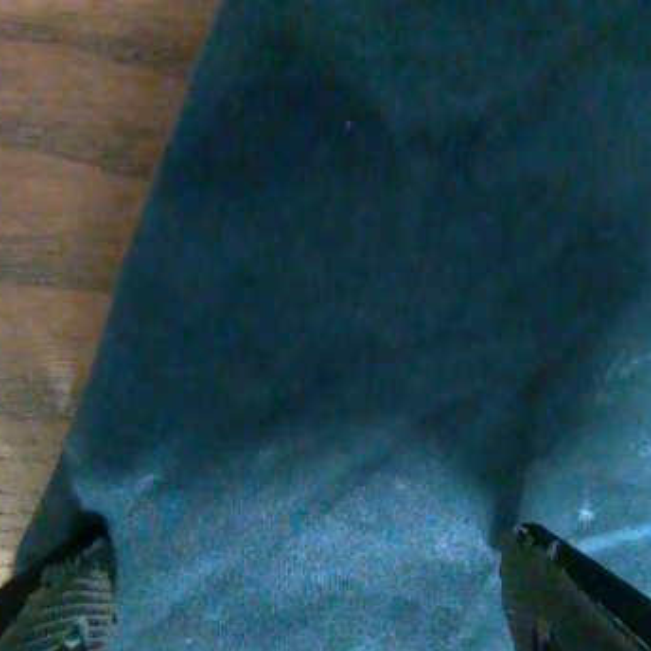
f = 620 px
Q1. Camera view: the navy cloth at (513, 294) left or right of the gripper?
A. right
B. left
A1. A.

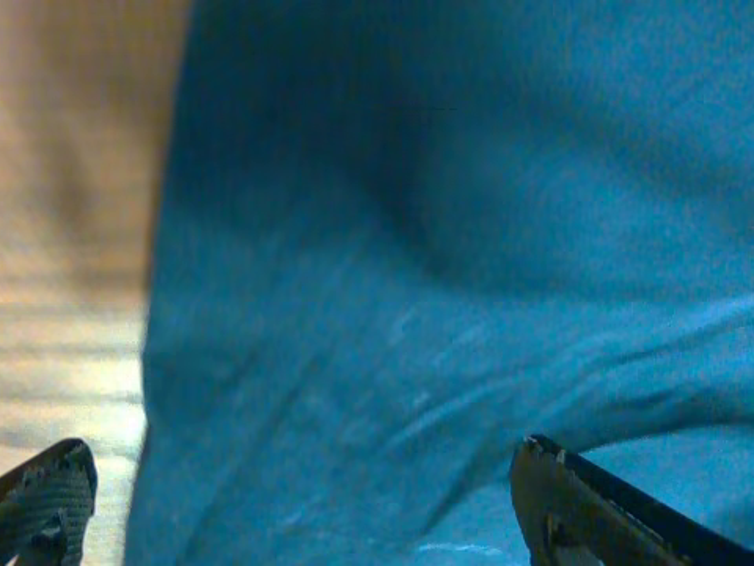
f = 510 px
Q2. Camera view: the navy cloth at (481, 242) left or right of the gripper?
A. left
B. right
A2. B.

